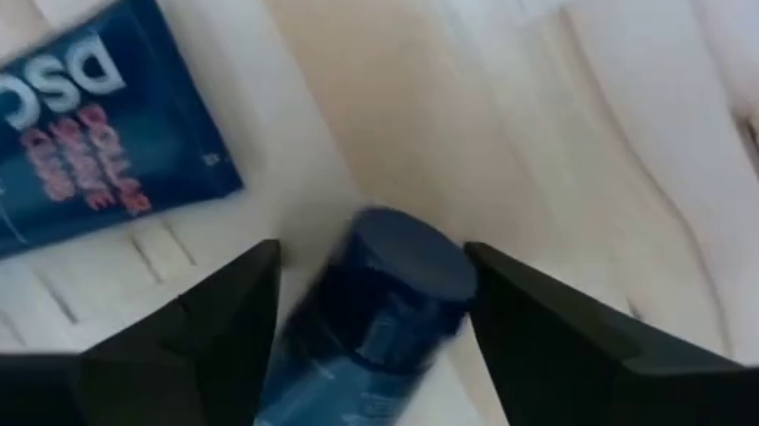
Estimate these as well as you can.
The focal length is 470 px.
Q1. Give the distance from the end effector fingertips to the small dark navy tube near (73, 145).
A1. approx 69mm

